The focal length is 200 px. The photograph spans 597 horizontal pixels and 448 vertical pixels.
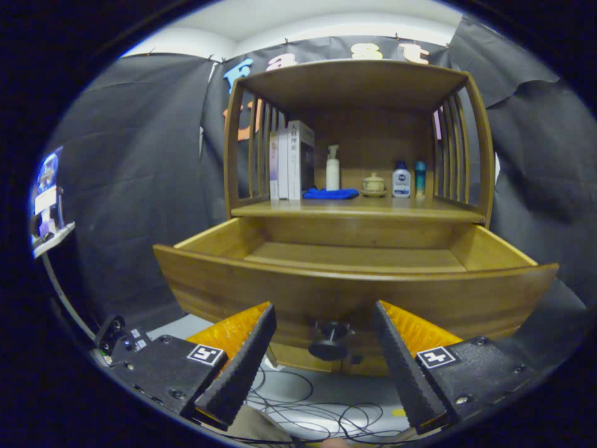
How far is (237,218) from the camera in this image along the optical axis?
16.84 inches

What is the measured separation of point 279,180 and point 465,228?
0.51m

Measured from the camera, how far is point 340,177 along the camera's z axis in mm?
665

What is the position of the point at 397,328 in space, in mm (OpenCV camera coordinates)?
(56, 73, 93)

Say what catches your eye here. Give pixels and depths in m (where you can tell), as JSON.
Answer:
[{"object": "blue cloth", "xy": [330, 194], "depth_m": 0.562}, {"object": "white pump bottle", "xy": [332, 168], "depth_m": 0.624}, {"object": "counter", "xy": [356, 210], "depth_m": 0.358}, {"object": "small lidded pot", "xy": [374, 185], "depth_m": 0.564}, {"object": "drawer", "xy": [356, 292], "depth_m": 0.146}, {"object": "knob", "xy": [329, 345]}]

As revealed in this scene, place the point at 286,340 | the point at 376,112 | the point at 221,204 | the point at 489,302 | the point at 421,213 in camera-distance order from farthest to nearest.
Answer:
the point at 221,204 > the point at 376,112 > the point at 421,213 > the point at 286,340 > the point at 489,302

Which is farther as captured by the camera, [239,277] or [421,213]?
[421,213]

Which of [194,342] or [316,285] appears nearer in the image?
[194,342]

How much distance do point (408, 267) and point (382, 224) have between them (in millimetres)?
141

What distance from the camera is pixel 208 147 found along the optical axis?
1.10 meters

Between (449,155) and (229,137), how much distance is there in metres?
0.57

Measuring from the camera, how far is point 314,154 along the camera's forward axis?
2.196ft

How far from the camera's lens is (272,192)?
0.60 m

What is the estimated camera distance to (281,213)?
0.39 m

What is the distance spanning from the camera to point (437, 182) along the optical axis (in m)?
0.52

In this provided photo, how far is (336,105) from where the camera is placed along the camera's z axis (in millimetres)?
555

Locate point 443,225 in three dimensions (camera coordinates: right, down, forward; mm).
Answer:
(330, 3, 372)

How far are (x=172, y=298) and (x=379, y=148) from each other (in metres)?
1.43
